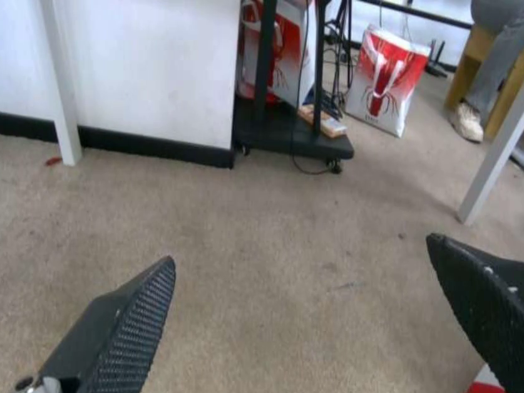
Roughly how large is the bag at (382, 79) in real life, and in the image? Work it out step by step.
Physical size: about 26.9 cm
Opposite edges: (355, 70), (413, 90)
Size in the image = sqrt((413 - 355)^2 + (90 - 70)^2) = 61 px
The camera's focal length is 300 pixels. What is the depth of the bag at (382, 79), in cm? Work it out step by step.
Distance from the camera = focal length * physical size / size in the image = 300 * 26.9 / 61 = 132.3 cm
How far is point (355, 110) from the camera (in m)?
1.48
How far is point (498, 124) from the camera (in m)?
1.74
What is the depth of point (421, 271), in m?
0.81
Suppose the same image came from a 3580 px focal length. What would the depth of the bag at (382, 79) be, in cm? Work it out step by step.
Distance from the camera = focal length * physical size / size in the image = 3580 * 26.9 / 61 = 1578.7 cm
